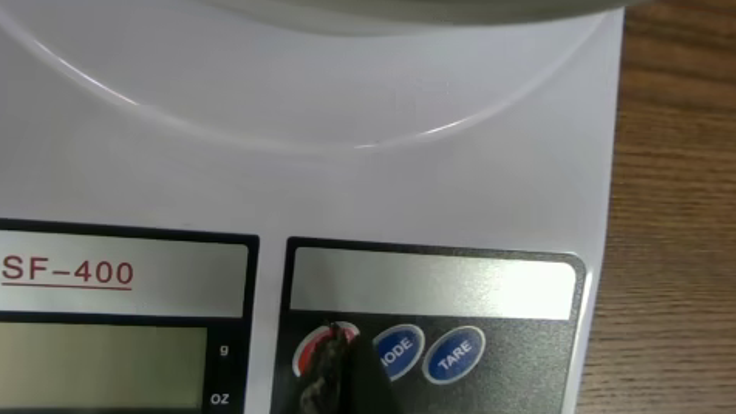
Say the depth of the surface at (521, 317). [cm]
approx. 11.6 cm
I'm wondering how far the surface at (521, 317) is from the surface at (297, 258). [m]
approx. 0.053 m
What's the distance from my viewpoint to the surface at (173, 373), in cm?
approx. 10.1 cm
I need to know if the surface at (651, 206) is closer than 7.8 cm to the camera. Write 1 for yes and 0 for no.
0
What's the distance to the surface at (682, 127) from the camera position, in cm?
approx. 14.9 cm
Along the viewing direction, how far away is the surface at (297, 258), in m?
approx. 0.102 m
